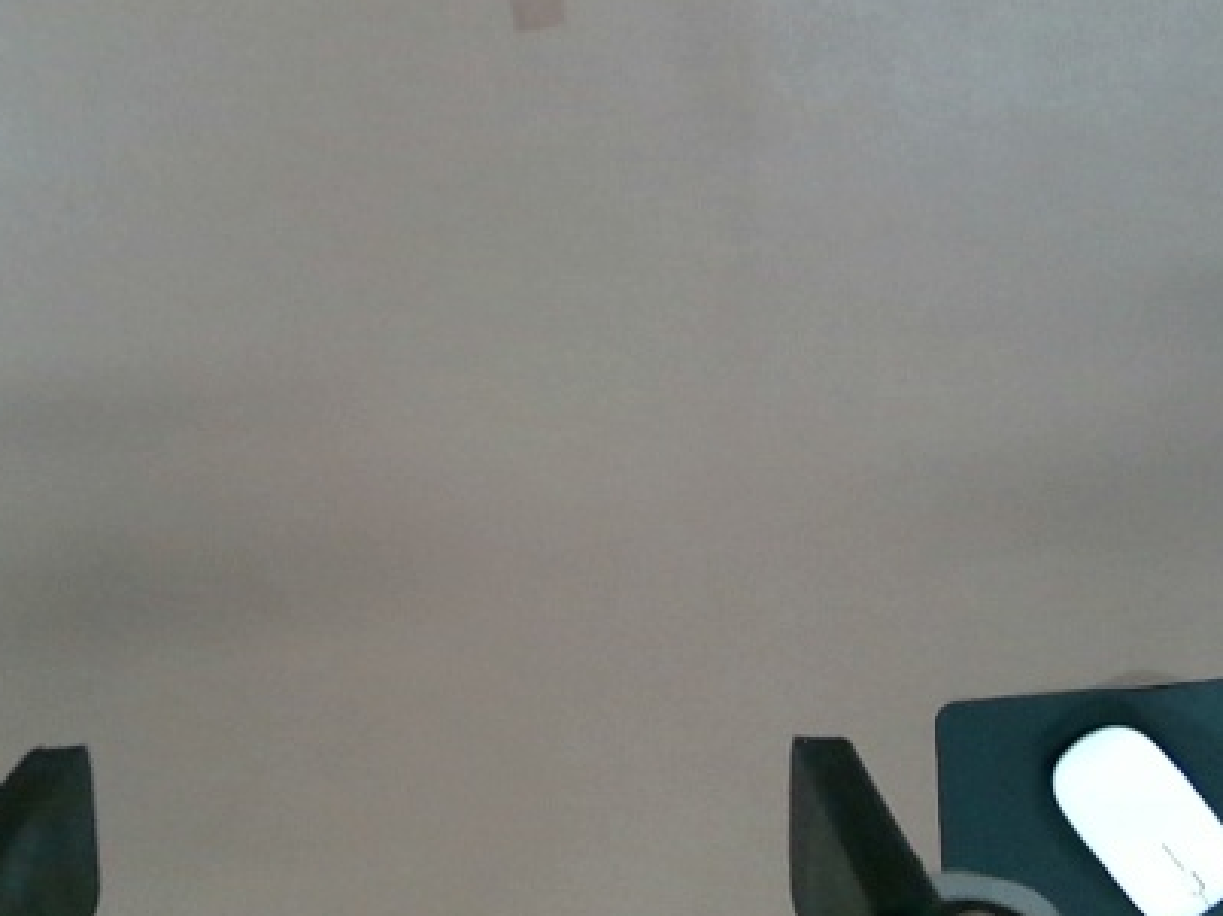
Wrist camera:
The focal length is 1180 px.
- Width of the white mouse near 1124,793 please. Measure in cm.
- The width across the white mouse near 1124,793 works out to 5.8 cm.
